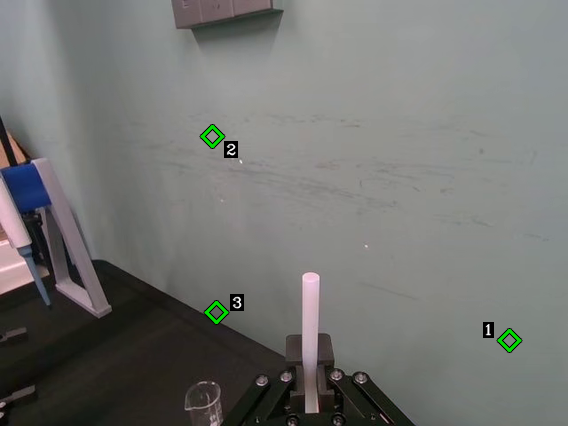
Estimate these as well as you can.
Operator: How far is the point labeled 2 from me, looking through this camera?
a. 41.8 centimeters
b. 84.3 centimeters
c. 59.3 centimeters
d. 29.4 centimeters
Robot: b.
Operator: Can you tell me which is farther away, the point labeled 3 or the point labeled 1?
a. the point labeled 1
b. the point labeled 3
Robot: b.
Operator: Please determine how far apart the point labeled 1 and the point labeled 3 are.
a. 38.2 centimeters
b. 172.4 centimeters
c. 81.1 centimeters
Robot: c.
